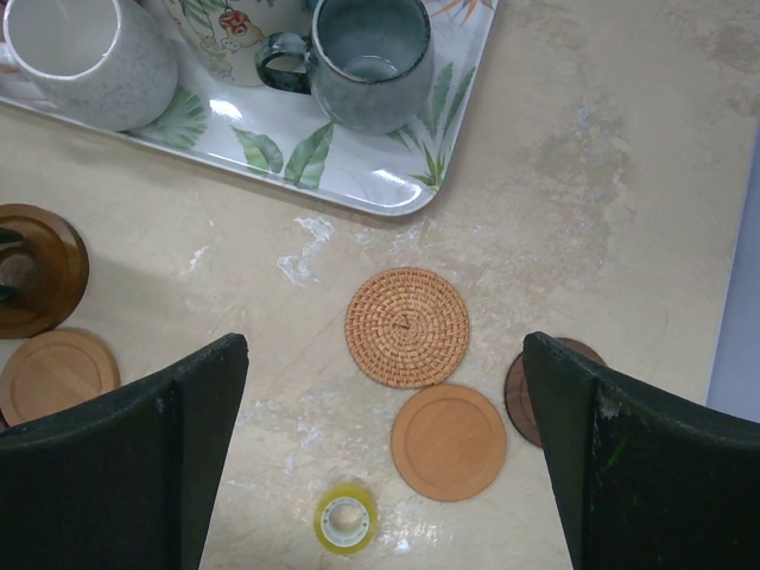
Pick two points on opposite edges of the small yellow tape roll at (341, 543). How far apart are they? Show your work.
Physical size ≈ 4.7 cm
Opposite edges: (315, 518), (377, 518)
Size in pixels = 377 - 315 = 62 px
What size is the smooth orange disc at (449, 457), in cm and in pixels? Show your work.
Physical size ≈ 9.0 cm
Opposite edges: (449, 385), (449, 501)
Size in pixels = 501 - 385 = 116 px
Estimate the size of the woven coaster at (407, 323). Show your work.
Physical size ≈ 9.9 cm
Opposite edges: (346, 327), (468, 327)
Size in pixels = 468 - 346 = 122 px
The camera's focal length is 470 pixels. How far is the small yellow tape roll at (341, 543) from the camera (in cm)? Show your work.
Depth = focal length * physical size / size in pixels = 470 * 4.7 / 62 = 35.6 cm
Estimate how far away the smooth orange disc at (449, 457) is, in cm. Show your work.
Depth = focal length * physical size / size in pixels = 470 * 9.0 / 116 = 36.5 cm
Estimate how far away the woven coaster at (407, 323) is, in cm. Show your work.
Depth = focal length * physical size / size in pixels = 470 * 9.9 / 122 = 38.1 cm
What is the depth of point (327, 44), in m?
0.34
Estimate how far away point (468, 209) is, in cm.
39.4
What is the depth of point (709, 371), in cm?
38.4
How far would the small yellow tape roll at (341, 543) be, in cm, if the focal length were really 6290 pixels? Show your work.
Depth = focal length * physical size / size in pixels = 6290 * 4.7 / 62 = 476.8 cm
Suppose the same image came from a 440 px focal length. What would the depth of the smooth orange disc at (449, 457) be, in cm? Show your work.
Depth = focal length * physical size / size in pixels = 440 * 9.0 / 116 = 34.1 cm
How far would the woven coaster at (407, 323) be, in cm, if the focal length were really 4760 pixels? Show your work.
Depth = focal length * physical size / size in pixels = 4760 * 9.9 / 122 = 386.3 cm
